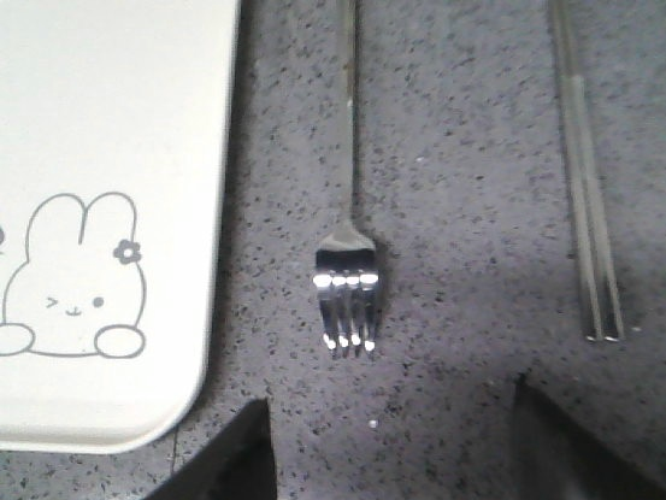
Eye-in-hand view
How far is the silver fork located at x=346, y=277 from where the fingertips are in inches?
approximately 5 inches
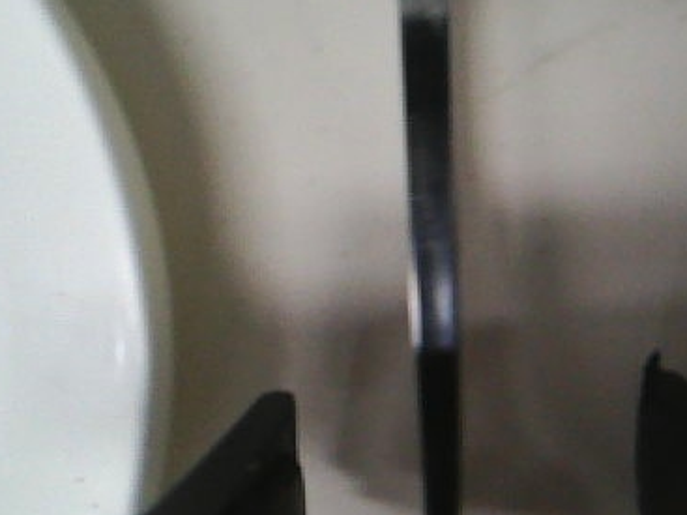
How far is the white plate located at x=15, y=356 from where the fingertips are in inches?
approximately 3 inches
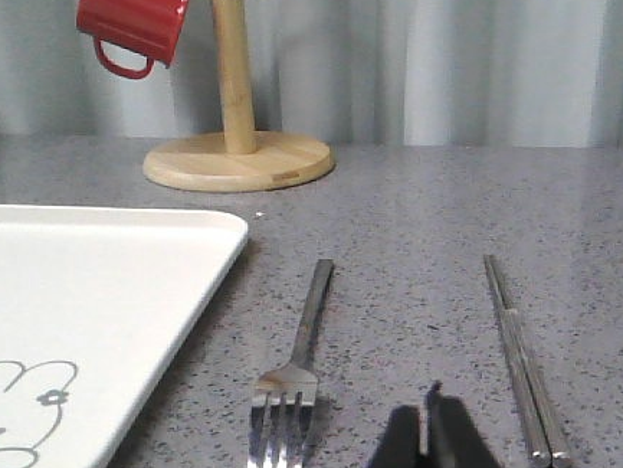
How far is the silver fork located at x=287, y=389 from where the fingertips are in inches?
approximately 6 inches
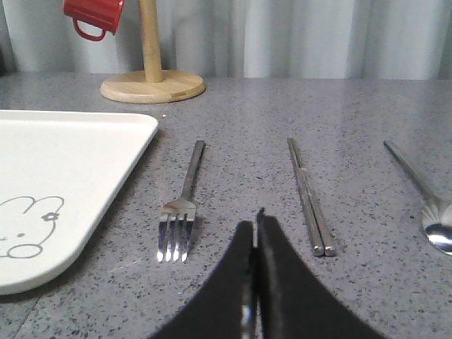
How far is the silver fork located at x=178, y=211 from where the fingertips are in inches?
approximately 6 inches
